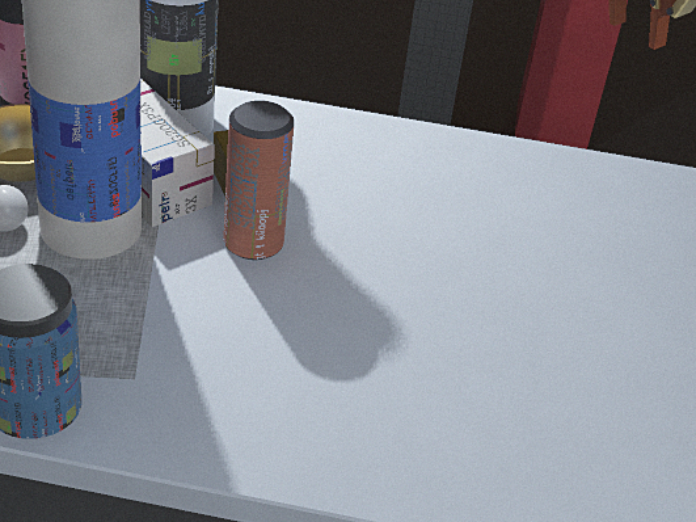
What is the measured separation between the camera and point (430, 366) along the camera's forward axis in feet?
3.124

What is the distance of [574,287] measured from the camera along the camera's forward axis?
1.045 metres

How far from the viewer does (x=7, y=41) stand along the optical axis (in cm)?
110.4

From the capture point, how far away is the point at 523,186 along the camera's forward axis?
115.4 centimetres

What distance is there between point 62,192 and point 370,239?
0.275m

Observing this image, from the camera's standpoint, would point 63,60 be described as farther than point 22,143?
No

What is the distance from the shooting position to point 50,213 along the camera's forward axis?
987 mm

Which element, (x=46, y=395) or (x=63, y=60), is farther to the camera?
(x=63, y=60)

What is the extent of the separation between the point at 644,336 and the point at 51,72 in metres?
0.526

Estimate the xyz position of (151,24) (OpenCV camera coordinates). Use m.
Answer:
(-0.177, -0.213, 1.069)

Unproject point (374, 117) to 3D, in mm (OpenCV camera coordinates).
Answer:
(27, -147, 1221)

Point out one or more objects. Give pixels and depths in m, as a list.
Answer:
- can (257, 179): 0.969 m
- jar (29, 350): 0.791 m
- bowl (3, 142): 1.106 m
- ball (4, 207): 0.998 m

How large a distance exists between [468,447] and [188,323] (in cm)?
24.6

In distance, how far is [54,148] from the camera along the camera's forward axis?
0.939 metres

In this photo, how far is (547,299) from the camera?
1029 millimetres

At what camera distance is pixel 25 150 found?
1.110 meters

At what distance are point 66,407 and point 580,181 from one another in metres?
0.566
